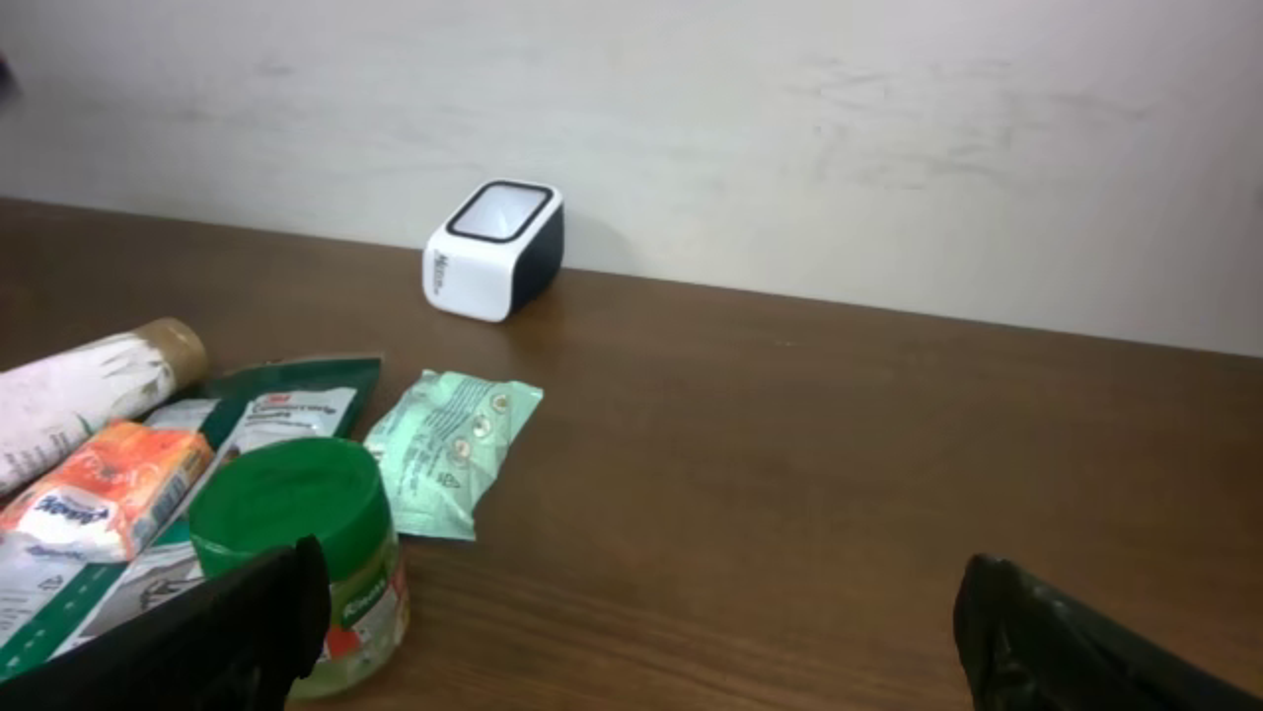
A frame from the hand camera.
If pixels are streamed from the bottom row upward, does the white barcode scanner arrive after the long green packet at pixel (441, 441)? Yes.
If a loop walks image rows from top to bottom, which of the long green packet at pixel (441, 441) or the white barcode scanner does it hit first? The white barcode scanner.
Dragging both straight at the camera, does the long green packet at pixel (441, 441) reach it after the white barcode scanner? No.
